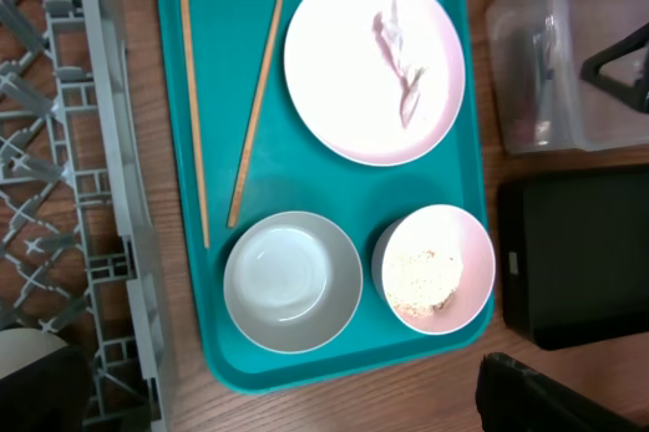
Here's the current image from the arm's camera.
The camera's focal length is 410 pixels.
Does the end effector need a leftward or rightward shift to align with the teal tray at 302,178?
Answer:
Right.
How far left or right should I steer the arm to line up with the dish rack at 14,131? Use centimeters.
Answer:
21.4 centimeters left.
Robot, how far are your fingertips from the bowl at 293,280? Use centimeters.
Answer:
28.6 centimeters.
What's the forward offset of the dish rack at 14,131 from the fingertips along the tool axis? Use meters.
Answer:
0.247 meters.
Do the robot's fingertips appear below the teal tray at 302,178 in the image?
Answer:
Yes.
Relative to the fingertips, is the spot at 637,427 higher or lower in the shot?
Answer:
Lower.
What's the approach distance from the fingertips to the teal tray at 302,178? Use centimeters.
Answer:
29.6 centimeters.
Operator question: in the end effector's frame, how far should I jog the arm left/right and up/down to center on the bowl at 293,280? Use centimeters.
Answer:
0.8 centimeters right, then 14.2 centimeters down.
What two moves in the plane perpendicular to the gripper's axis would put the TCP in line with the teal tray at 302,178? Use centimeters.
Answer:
1.6 centimeters right, then 5.8 centimeters down.
